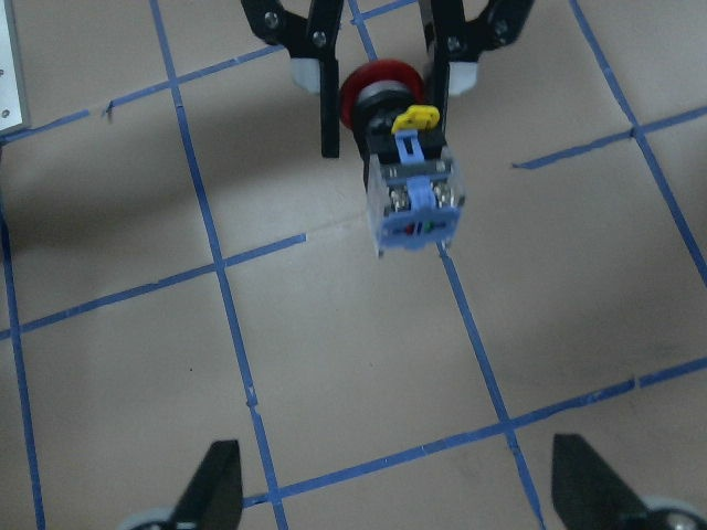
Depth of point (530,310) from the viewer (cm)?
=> About 52.0 cm
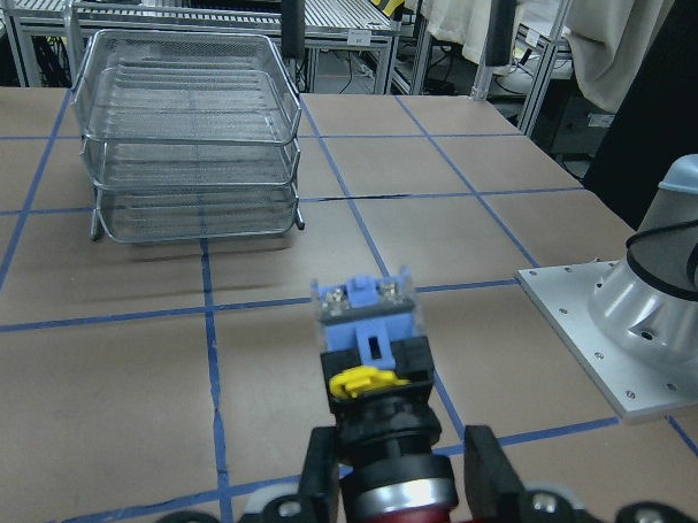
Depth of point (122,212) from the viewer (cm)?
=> About 76.4 cm
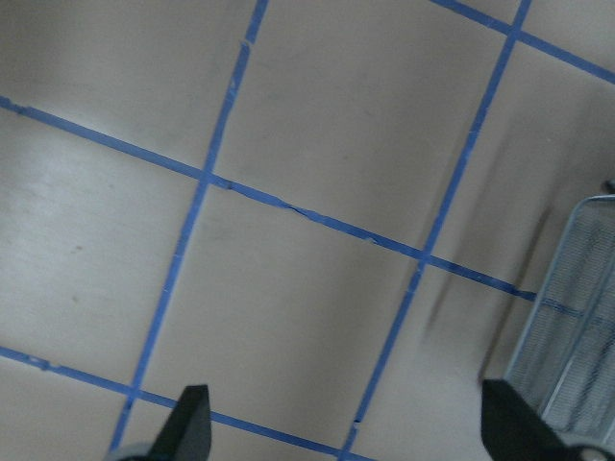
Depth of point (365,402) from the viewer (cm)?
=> About 48.9 cm
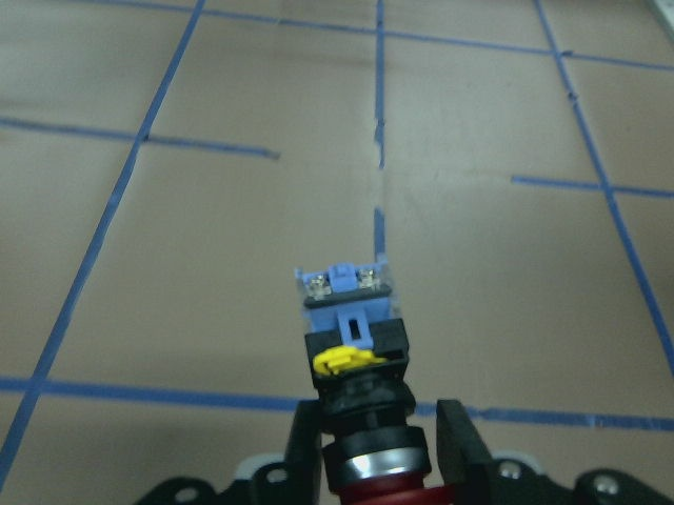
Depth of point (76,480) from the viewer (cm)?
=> About 29.8 cm
